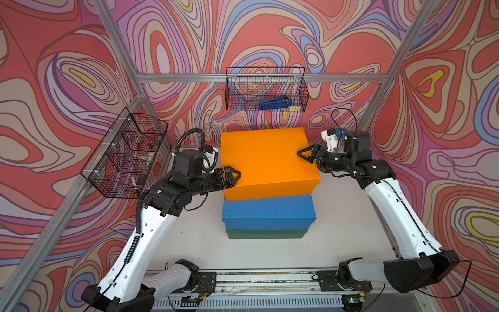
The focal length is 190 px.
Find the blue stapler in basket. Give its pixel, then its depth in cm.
(286, 102), 87.9 cm
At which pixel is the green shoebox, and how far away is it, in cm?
(232, 234), 80.3 cm
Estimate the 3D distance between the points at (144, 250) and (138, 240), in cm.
2.4
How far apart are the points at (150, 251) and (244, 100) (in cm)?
83.4
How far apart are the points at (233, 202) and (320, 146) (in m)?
0.364
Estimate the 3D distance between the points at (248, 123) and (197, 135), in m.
0.331
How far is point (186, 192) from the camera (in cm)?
45.0
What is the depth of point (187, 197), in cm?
45.0
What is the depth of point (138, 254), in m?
0.386
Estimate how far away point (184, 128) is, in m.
1.162
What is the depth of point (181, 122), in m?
1.121
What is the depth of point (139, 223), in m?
0.401
